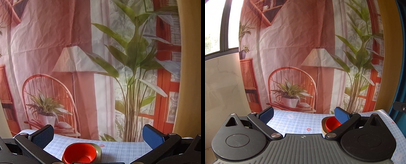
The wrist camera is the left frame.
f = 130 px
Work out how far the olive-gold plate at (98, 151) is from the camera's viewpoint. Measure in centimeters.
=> about 46.7 cm
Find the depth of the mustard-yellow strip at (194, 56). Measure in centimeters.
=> about 48.9 cm
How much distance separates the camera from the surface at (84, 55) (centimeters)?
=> about 61.6 cm
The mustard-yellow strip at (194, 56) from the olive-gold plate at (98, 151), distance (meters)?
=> about 0.565 m
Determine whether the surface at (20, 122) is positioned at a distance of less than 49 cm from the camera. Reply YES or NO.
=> NO
